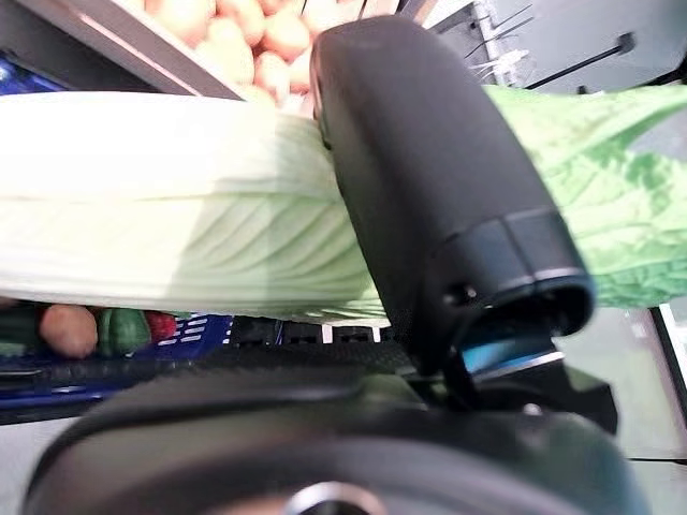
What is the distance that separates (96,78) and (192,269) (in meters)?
0.381

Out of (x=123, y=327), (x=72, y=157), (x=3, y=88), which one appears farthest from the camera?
(x=123, y=327)

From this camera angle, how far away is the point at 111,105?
4.07 inches

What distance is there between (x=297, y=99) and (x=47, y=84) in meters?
0.315

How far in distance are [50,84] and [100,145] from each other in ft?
1.162

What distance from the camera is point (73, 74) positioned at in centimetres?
33.9

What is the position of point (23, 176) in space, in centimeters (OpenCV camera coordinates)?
(-9.6, -2.2, 9.7)

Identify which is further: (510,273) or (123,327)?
(123,327)

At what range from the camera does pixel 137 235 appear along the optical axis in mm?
102

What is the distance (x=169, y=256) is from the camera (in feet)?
0.341

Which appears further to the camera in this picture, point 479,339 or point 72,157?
point 72,157

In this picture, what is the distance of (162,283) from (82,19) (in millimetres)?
333

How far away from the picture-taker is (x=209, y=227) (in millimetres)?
100

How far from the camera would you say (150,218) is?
10.0 cm

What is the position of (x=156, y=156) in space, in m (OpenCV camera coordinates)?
(-0.056, -0.028, 0.098)

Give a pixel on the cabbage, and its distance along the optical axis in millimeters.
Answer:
(172, 215), 100 millimeters

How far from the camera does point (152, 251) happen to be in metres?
0.104

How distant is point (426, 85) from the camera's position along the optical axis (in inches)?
2.62
